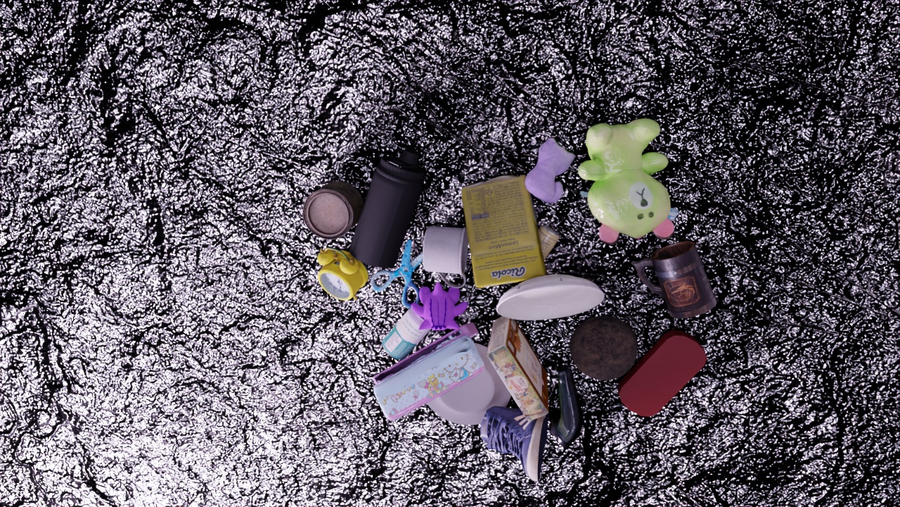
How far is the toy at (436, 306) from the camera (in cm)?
115.2
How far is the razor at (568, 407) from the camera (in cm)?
120.8
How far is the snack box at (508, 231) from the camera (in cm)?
110.2
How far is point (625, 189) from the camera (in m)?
0.989
